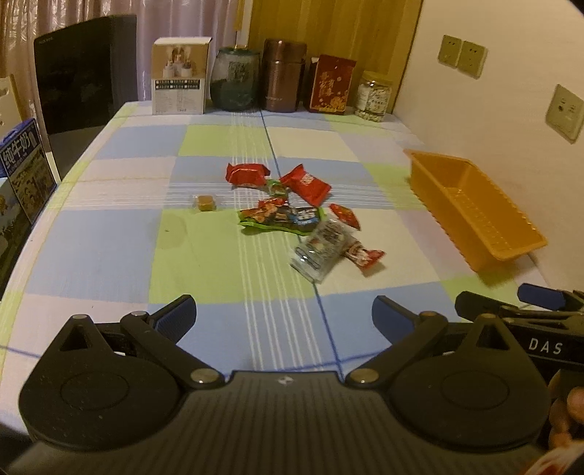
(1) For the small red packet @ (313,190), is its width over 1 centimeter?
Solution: Yes
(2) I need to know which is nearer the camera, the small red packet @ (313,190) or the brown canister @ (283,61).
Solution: The small red packet
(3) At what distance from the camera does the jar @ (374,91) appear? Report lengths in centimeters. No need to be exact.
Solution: 66 centimeters
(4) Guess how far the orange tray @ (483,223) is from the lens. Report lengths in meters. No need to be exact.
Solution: 0.43 meters
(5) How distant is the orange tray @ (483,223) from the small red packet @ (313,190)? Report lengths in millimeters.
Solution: 354 millimeters
